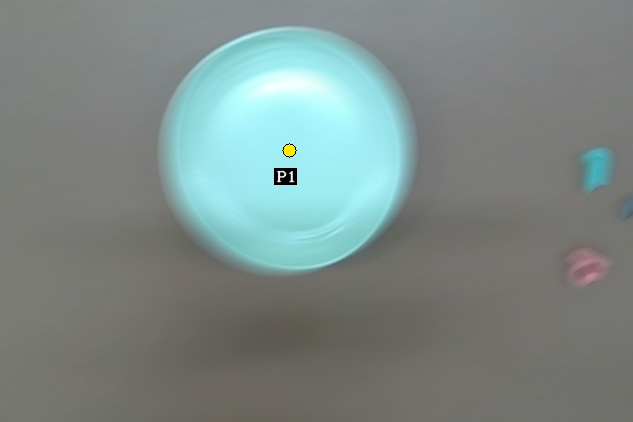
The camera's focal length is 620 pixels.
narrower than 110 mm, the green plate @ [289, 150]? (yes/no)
no
